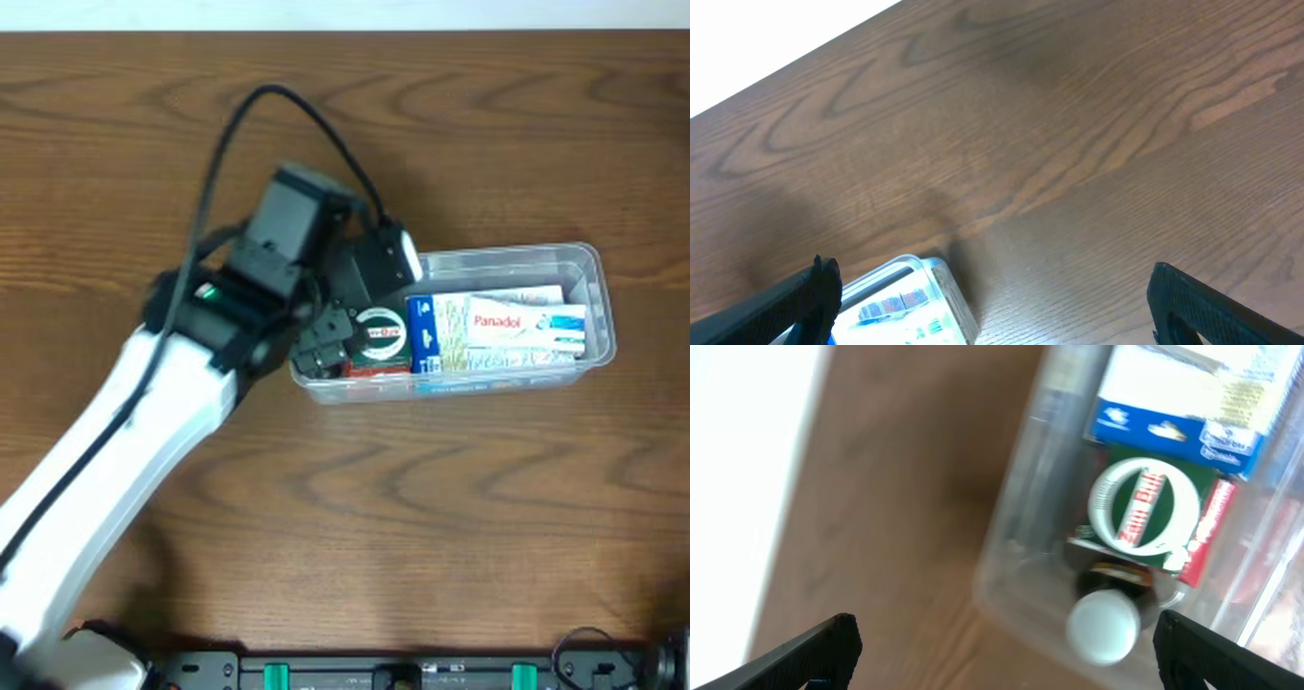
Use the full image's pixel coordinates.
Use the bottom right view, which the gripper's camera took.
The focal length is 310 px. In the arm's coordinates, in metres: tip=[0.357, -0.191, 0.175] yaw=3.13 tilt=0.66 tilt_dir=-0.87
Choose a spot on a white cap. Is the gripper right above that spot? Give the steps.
White cap: at (1103, 626)
Spot straight below the gripper: (1098, 563)
Error right in the image ≈ 0.021 m
Error up in the image ≈ -0.017 m
Image right, in the arm's axes = (cos(yaw), sin(yaw)) = (cos(3.13), sin(3.13)) = (-1.000, 0.012)
Image up, in the arm's axes = (-sin(yaw), cos(yaw)) = (-0.012, -1.000)
Move = error right × image right + error up × image up = 0.021 × (-1.000, 0.012) + (-0.017) × (-0.012, -1.000) = (-0.021, 0.017) m
Goal = tip + move = (0.357, -0.191) + (-0.021, 0.017) = (0.336, -0.174) m
Length of the move = √((-0.021)² + 0.017²) = 0.027 m
Lined up (within 0.02 m)? 0.027 ≥ 0.02, so no
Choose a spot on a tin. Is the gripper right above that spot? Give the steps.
Tin: at (1143, 504)
Spot straight below the gripper: (1098, 563)
Error right in the image ≈ 0.037 m
Error up in the image ≈ 0.045 m
Image right, in the arm's axes = (cos(yaw), sin(yaw)) = (cos(3.13), sin(3.13)) = (-1.000, 0.012)
Image up, in the arm's axes = (-sin(yaw), cos(yaw)) = (-0.012, -1.000)
Move = error right × image right + error up × image up = 0.037 × (-1.000, 0.012) + 0.045 × (-0.012, -1.000) = (-0.038, -0.045) m
Goal = tip + move = (0.357, -0.191) + (-0.038, -0.045) = (0.319, -0.236) m
Length of the move = √((-0.038)² + (-0.045)²) = 0.059 m
Lined up (within 0.02 m)? 0.059 ≥ 0.02, so no
